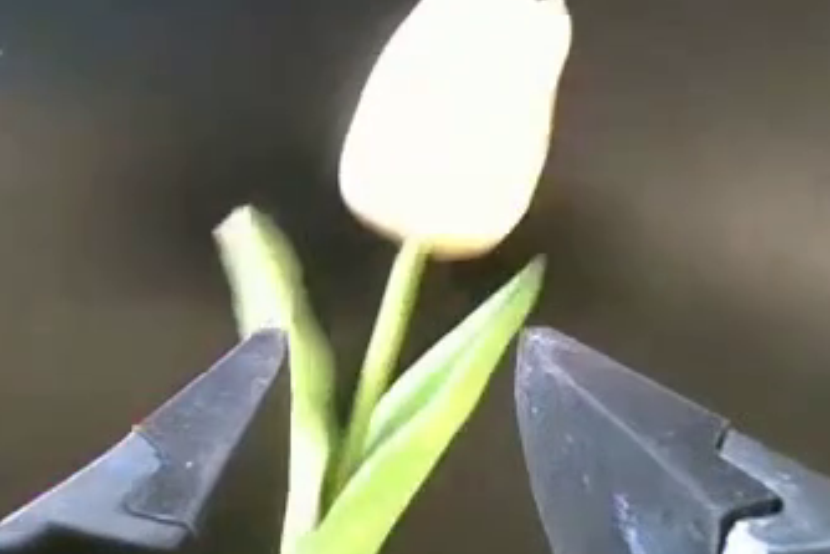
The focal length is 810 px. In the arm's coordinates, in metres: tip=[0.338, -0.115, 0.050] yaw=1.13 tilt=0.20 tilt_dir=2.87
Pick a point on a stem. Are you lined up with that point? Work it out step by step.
Stem: at (406, 277)
Spot straight below the gripper: (408, 272)
Error right in the picture: about 0.000 m
Error up in the picture: about -0.001 m
Picture right, in the arm's axes = (cos(yaw), sin(yaw)) = (cos(1.13), sin(1.13)) = (0.427, 0.904)
Picture up, in the arm's axes = (-sin(yaw), cos(yaw)) = (-0.904, 0.427)
Move = error right * picture right + error up * picture up = 0.000 * (0.427, 0.904) + (-0.001) * (-0.904, 0.427) = (0.001, 0.000) m
New position = tip + move = (0.338, -0.115) + (0.001, 0.000) = (0.339, -0.115) m
Length of the move = sqrt(0.001^2 + 0.000^2) = 0.001 m
Lined up (within 0.02 m)? 0.001 < 0.02, so yes
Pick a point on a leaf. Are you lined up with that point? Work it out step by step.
Leaf: at (433, 408)
Spot straight below the gripper: (408, 272)
Error right in the picture: about 0.005 m
Error up in the picture: about -0.027 m
Picture right, in the arm's axes = (cos(yaw), sin(yaw)) = (cos(1.13), sin(1.13)) = (0.427, 0.904)
Picture up, in the arm's axes = (-sin(yaw), cos(yaw)) = (-0.904, 0.427)
Move = error right * picture right + error up * picture up = 0.005 * (0.427, 0.904) + (-0.027) * (-0.904, 0.427) = (0.027, -0.007) m
New position = tip + move = (0.338, -0.115) + (0.027, -0.007) = (0.365, -0.122) m
Length of the move = sqrt(0.027^2 + (-0.007)^2) = 0.028 m
Lined up (within 0.02 m)? 0.028 >= 0.02, so no
